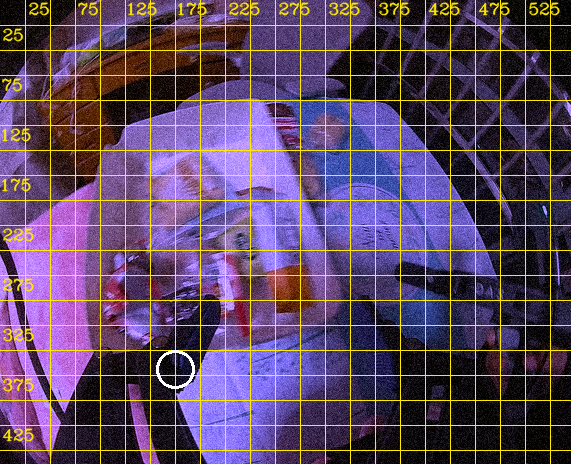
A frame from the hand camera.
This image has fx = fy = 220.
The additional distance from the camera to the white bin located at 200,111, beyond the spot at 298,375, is 4.3 cm.
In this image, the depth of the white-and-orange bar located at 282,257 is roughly 20.9 cm.
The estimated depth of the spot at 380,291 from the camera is 28.3 cm.
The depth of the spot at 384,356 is 7.3 cm.
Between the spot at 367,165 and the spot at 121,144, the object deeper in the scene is the spot at 367,165.
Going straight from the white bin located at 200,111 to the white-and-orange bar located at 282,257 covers 25.1 cm.
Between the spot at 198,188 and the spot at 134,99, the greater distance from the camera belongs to the spot at 134,99.
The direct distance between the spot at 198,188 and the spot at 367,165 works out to 30.3 cm.
